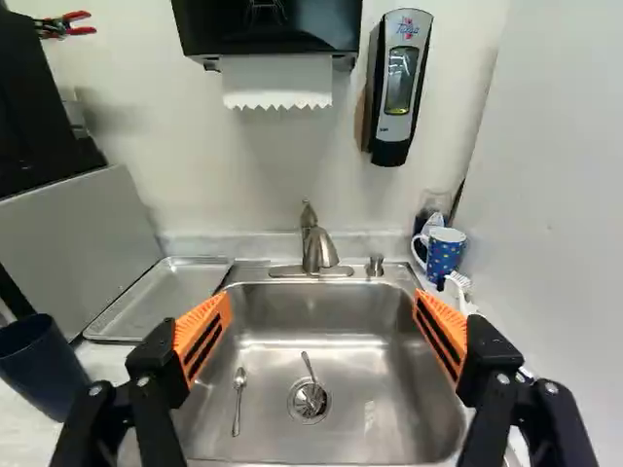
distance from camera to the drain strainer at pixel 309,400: 60 cm
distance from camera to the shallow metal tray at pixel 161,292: 64 cm
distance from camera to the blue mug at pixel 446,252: 61 cm
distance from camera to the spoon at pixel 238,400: 59 cm
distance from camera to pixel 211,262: 76 cm
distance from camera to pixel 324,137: 64 cm
